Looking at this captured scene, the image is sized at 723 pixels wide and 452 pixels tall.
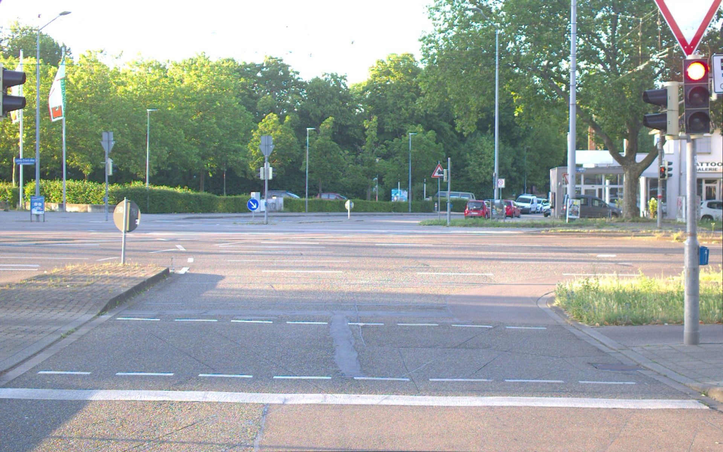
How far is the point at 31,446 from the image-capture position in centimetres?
816

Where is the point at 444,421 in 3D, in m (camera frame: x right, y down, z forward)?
(0.62, 1.44, 9.39)

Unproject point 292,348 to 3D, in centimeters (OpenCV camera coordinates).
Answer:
(-70, 133, 1356)

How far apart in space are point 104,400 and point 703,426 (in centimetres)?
447

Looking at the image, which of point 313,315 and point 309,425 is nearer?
point 309,425

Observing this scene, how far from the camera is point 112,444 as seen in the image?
27.1 feet

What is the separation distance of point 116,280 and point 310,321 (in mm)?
5104

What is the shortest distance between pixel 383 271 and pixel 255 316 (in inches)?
354

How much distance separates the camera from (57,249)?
30105mm

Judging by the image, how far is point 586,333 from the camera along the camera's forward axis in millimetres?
15914

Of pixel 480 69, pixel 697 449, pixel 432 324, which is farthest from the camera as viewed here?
pixel 480 69

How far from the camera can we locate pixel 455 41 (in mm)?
68448

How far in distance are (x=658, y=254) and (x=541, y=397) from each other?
71.4 feet

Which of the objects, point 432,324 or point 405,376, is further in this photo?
point 432,324

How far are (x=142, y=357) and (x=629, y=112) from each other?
5288cm

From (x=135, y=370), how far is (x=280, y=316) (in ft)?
16.6

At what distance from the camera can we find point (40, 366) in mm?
11881

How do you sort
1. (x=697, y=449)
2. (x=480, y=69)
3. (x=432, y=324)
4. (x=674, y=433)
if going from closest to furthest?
(x=697, y=449)
(x=674, y=433)
(x=432, y=324)
(x=480, y=69)

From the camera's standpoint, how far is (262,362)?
12.4 metres

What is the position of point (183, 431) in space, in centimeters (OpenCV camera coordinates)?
(-118, 141, 870)

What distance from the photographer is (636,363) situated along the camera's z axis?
43.5 feet

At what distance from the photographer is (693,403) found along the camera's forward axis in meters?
10.5

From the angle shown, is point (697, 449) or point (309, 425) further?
point (309, 425)
